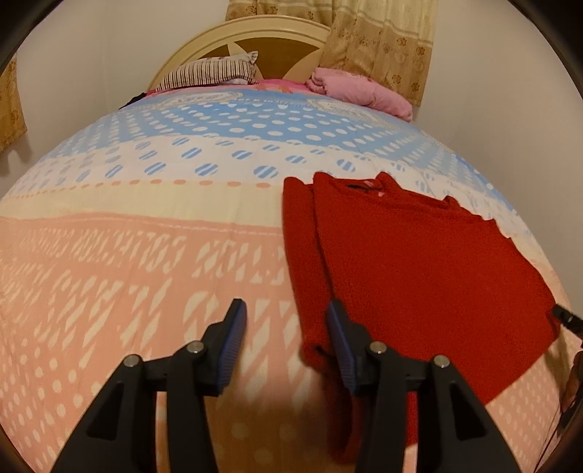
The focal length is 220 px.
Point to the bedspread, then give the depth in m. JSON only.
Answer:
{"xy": [145, 254], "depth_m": 0.155}

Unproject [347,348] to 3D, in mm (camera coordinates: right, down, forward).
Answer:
(25, 39, 79)

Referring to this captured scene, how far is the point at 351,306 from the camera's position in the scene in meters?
0.125

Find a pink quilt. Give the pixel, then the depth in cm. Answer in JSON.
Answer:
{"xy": [360, 89], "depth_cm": 87.0}

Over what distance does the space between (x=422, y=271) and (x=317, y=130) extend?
1.272ft

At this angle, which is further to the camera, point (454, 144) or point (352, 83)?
point (454, 144)

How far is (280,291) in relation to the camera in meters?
0.150

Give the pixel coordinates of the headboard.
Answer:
[255,40]

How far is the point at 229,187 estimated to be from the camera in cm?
22.8

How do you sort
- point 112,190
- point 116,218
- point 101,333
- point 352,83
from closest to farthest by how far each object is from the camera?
point 101,333
point 116,218
point 112,190
point 352,83

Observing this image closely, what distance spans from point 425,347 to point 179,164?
12.58 inches

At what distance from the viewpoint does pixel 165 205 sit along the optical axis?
0.197m

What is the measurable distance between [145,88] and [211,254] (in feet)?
6.164

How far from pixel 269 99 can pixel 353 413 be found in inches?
32.68

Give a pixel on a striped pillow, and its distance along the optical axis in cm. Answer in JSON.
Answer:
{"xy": [211, 72], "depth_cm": 93.8}

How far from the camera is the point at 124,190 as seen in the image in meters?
0.208

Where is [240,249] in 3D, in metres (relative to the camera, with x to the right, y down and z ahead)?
(-0.035, 0.001, 0.172)

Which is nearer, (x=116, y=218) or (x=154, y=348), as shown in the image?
(x=154, y=348)

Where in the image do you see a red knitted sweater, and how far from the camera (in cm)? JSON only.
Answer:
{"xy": [419, 269], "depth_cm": 16.3}

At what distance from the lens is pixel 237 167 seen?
0.258 metres

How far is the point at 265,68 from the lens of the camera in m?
1.140

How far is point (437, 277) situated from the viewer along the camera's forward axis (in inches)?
6.33
